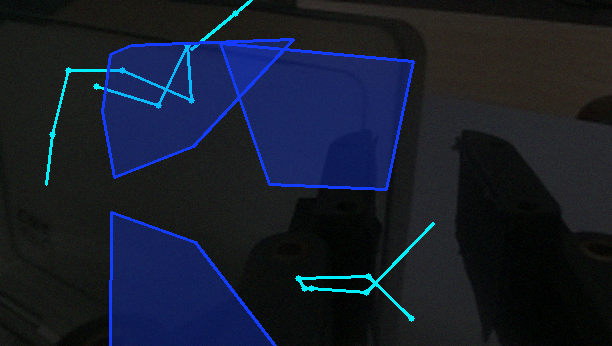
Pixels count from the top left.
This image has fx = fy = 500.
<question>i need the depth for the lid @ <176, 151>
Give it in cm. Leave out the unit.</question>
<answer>18.3</answer>
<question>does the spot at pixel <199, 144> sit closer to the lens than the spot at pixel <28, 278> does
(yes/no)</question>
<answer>yes</answer>
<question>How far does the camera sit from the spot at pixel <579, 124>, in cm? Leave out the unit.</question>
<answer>23.2</answer>
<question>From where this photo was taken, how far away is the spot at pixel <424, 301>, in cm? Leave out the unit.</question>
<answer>20.4</answer>
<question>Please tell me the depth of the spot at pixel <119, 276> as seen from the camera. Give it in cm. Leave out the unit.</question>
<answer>21.3</answer>
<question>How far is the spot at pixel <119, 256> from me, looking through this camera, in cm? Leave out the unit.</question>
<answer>21.2</answer>
